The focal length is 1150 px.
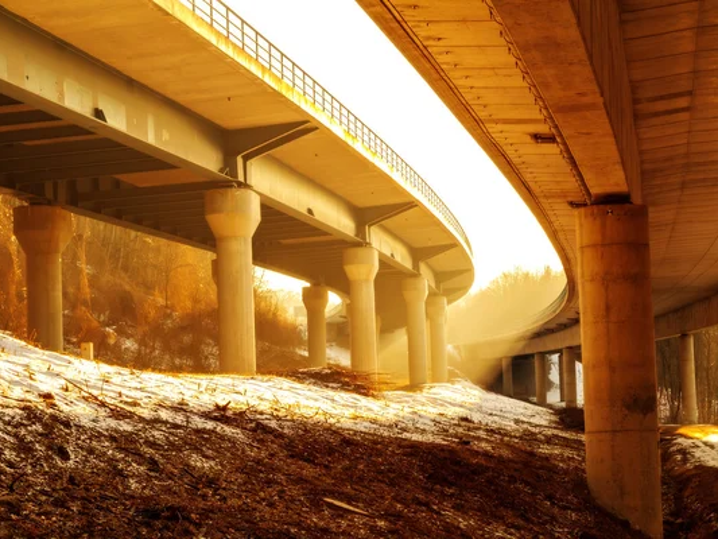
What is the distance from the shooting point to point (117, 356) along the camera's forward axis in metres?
59.0

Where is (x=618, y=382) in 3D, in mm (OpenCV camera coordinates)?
(4249, 1838, 18784)

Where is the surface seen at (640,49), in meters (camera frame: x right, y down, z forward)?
(3.38, -2.64, 13.78)

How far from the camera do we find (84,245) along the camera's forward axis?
203ft

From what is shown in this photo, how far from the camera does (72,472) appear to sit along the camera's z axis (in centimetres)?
1123

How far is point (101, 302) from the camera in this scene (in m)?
64.1

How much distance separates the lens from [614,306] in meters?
18.9

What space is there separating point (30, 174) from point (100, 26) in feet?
34.2

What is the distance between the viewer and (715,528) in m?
18.2

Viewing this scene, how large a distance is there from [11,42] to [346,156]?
16.7 m

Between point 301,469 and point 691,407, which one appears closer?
point 301,469

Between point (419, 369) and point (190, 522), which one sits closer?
point (190, 522)

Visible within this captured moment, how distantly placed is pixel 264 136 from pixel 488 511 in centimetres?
2000

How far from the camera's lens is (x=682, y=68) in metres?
14.8

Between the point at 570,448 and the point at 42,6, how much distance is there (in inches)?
621

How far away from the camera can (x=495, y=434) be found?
27674 millimetres

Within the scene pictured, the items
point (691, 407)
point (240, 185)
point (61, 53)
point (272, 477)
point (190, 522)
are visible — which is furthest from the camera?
point (691, 407)

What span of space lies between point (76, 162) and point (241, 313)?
6676 millimetres

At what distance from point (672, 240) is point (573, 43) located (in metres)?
22.3

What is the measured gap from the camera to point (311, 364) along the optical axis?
220 ft

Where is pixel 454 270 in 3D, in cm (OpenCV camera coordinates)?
(653, 5, 7844)

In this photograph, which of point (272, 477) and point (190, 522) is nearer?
point (190, 522)

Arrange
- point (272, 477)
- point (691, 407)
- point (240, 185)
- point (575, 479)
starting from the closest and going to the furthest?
point (272, 477) → point (575, 479) → point (240, 185) → point (691, 407)
